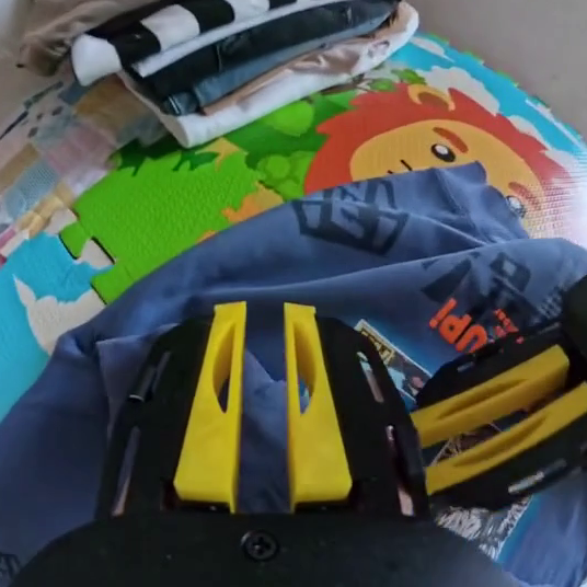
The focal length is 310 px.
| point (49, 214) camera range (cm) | 27.2 |
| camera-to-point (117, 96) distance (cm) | 35.9 |
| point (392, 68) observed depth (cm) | 41.3 |
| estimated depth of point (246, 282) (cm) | 23.6 |
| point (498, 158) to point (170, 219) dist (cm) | 40.6 |
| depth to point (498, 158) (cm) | 33.4 |
